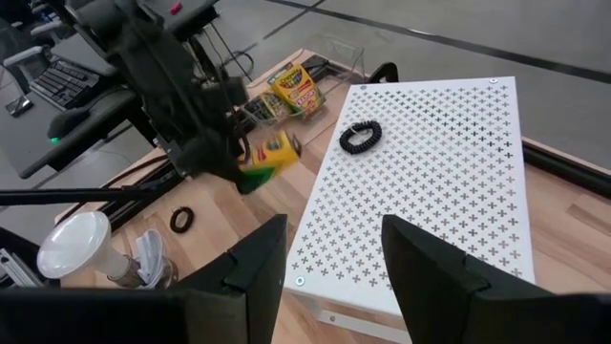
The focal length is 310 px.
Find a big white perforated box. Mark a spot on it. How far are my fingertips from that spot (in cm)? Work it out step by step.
Where the fingertips would meet: at (335, 226), depth ≈ 10.9 cm
Big white perforated box: at (437, 176), depth ≈ 33.6 cm
Ahead = object depth − fingertip depth = 33.6 − 10.9 = 22.7 cm
Right of the fingertips ≈ 13.3 cm
Down from the fingertips ≈ -1.6 cm
Straight-line distance = √(ahead² + right² + down²) = √(22.7² + 13.3² + (-1.6)²) = 26.4 cm
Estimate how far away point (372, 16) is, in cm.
283.6
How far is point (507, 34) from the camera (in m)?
2.080
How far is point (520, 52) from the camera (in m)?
1.933
